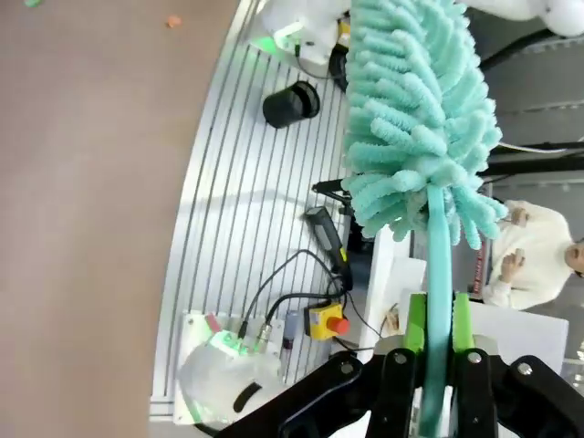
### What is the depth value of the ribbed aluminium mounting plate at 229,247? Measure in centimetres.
52.1 centimetres

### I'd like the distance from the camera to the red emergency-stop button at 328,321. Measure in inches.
24.0 inches

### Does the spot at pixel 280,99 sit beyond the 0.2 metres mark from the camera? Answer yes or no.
yes

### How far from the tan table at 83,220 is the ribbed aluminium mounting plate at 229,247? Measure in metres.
0.234 metres

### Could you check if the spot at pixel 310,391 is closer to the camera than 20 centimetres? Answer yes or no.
yes

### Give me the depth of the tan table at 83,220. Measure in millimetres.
354 millimetres

